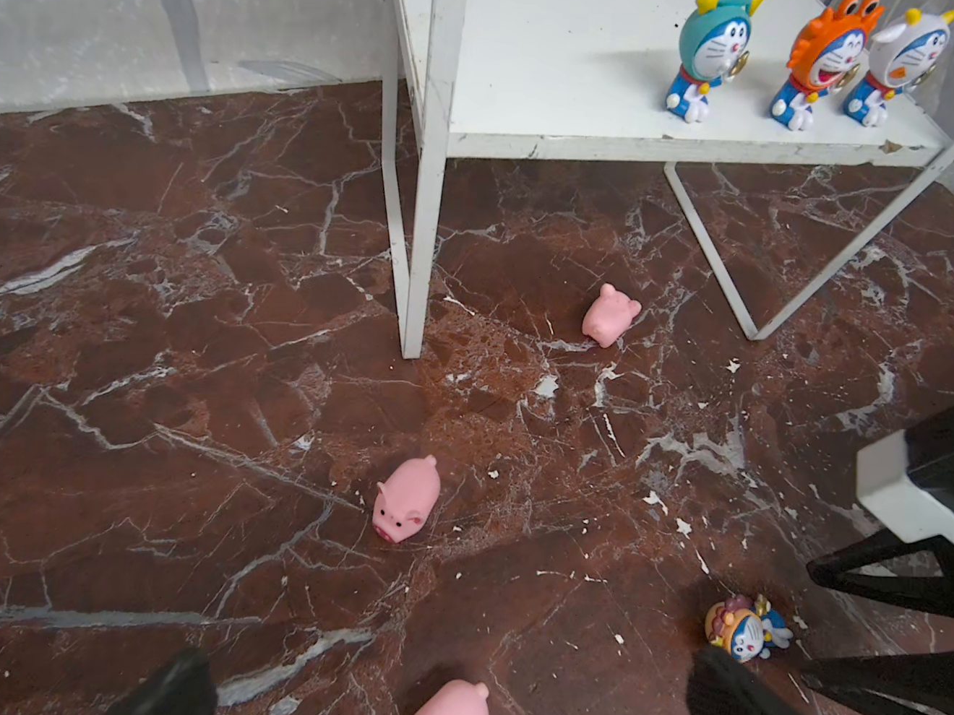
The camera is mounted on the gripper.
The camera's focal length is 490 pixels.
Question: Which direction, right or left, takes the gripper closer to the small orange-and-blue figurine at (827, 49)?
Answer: Right

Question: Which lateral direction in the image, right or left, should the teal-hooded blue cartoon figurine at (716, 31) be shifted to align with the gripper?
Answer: Left

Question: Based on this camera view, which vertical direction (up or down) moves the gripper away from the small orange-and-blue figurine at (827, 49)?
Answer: Down

